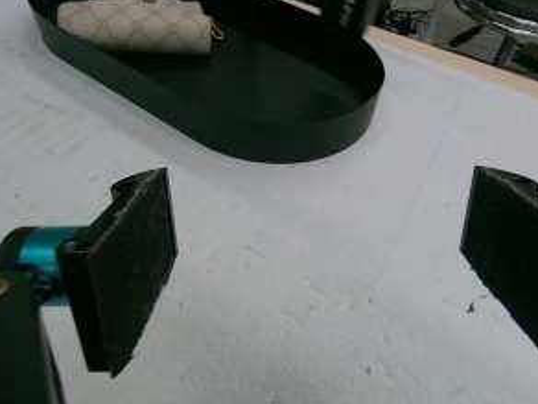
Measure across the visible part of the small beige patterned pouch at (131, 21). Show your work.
True span ≈ 11.0 cm
Endpoints: (57, 18), (212, 25)
Apparent span = √((212 − 57)² + (25 − 18)²) = 155 px
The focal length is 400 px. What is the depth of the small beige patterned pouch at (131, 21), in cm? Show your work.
Distance = focal length × true span ÷ apparent span = 400 × 11.0 ÷ 155 = 28.4 cm
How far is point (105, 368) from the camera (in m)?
0.075
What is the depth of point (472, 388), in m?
0.167
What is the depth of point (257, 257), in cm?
19.9
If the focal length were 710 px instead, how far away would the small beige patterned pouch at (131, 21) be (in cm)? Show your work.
Distance = focal length × true span ÷ apparent span = 710 × 11.0 ÷ 155 = 50.4 cm
